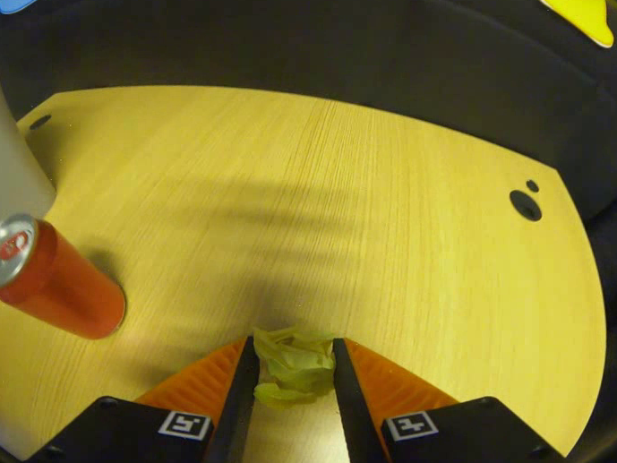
* **farthest of point (424,372) and point (141,192):** Point (141,192).
* **point (142,322) z-depth:** 17.4 cm.
* **point (471,388) to point (196,297) dist:** 22.7 cm.
